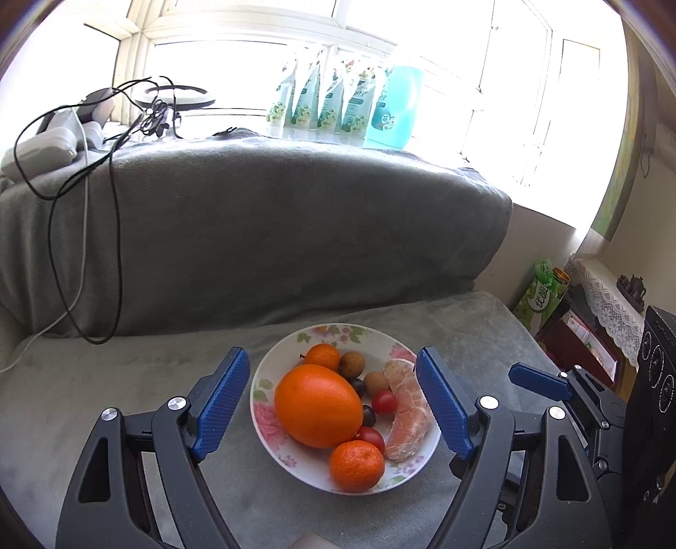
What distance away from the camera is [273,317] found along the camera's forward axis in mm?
326

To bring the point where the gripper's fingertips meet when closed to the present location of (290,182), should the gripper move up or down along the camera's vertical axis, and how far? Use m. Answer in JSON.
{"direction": "up", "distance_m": 0.128}

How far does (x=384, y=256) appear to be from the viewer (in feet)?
1.111

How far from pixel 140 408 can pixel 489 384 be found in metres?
0.405

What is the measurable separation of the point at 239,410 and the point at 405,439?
5.91 inches

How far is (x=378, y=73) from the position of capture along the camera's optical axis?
1.614 ft

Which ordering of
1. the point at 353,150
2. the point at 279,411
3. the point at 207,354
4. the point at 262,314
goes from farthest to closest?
1. the point at 262,314
2. the point at 353,150
3. the point at 207,354
4. the point at 279,411

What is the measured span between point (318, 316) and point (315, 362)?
0.378ft

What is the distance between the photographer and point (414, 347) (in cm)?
31.6

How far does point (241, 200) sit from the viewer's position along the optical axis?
222 millimetres

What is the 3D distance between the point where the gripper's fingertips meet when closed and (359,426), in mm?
95

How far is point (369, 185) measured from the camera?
0.868 ft

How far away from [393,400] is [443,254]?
24.8 cm

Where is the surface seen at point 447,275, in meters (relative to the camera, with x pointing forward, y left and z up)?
(0.413, -0.194, 0.010)

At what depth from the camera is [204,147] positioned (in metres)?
0.188

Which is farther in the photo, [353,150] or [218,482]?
[353,150]

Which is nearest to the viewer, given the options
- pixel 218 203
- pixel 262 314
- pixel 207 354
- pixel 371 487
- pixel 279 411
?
pixel 371 487

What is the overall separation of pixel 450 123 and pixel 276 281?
1318 millimetres

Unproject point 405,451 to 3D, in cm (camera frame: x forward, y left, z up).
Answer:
(17.6, -6.0, -14.1)

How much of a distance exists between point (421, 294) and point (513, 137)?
160.8 centimetres

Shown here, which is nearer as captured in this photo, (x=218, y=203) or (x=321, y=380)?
(x=321, y=380)

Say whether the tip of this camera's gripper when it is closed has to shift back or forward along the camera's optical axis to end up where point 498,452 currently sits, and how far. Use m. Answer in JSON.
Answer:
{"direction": "back", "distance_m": 0.082}

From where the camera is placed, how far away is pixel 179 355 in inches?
9.31

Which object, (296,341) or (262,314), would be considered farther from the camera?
(262,314)

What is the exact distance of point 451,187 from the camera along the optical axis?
308 mm

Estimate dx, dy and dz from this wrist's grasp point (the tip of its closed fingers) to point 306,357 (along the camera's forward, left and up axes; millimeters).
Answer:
(107, 26, -38)

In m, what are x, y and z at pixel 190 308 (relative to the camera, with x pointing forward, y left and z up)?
(0.271, 0.167, -0.032)
